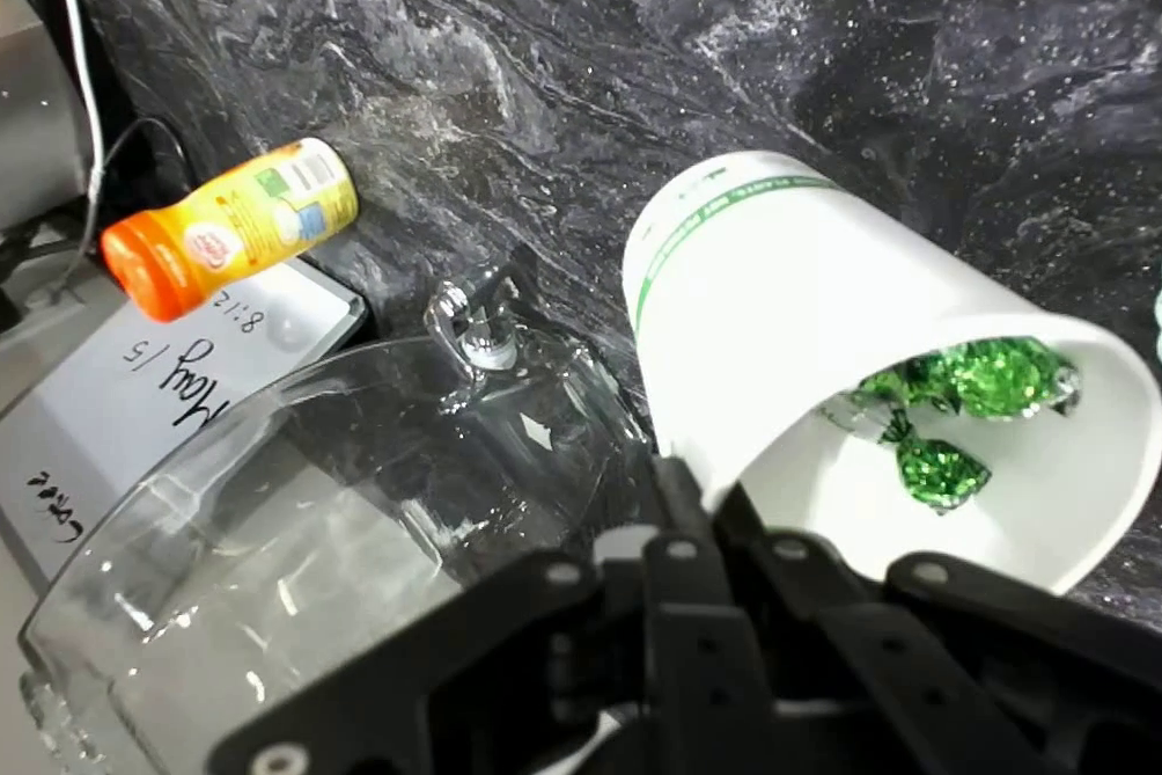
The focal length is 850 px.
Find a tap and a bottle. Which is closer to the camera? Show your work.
Tap: at (482, 337), depth ≈ 49.3 cm
Bottle: at (245, 226), depth ≈ 59.6 cm
Depths: 49.3 < 59.6
Answer: tap
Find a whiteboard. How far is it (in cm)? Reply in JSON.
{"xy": [117, 406], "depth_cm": 78.9}
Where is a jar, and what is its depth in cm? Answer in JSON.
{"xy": [245, 580], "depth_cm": 43.8}
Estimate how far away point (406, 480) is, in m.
0.48
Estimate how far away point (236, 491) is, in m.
0.45
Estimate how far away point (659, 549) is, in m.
0.13
